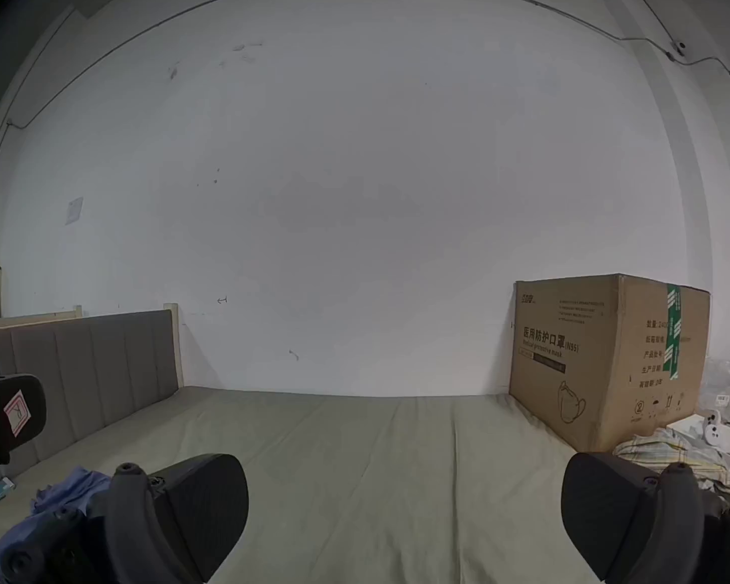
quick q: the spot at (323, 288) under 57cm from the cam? nope
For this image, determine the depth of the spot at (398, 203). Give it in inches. About 44.3in from the camera.
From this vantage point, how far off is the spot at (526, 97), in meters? Roughly 1.071m.
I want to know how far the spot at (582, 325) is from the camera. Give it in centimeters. The spot at (582, 325) sits about 63.6cm away.
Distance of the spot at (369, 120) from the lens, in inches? I'd say 44.7in.
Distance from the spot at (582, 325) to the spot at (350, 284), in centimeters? About 83.2cm.
